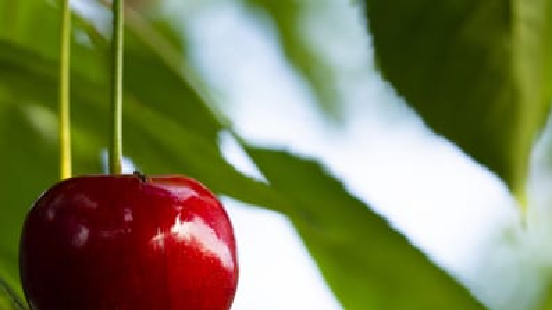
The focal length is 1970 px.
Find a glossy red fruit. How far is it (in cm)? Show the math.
Pixel: (128, 270)
Edges: (20, 256), (237, 281)
Apparent size = √((237 − 20)² + (281 − 256)²) = 218 px
Actual size ≈ 2.4 cm
Distance = focal length × actual size ÷ apparent size = 1970 × 2.4 ÷ 218 = 21.7 cm
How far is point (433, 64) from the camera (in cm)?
25.0
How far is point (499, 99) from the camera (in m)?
0.25
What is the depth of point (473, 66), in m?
0.25
